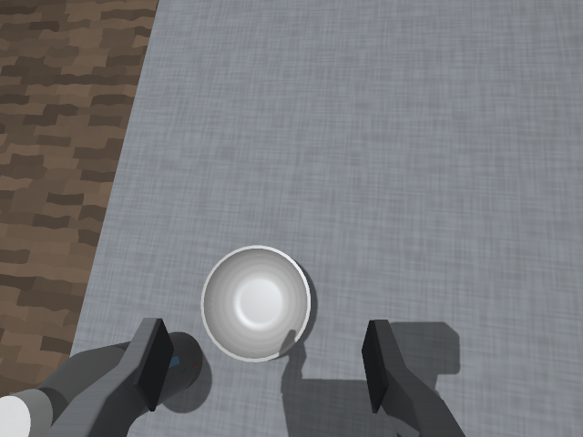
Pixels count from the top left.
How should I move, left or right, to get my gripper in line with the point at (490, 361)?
Right
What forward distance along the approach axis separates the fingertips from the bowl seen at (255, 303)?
13.1 centimetres
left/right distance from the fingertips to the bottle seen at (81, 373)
Left by 12.3 centimetres
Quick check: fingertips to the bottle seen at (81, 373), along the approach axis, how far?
2.1 centimetres
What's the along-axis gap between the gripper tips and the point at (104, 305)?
14.8 centimetres
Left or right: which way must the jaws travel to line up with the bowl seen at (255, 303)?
Left
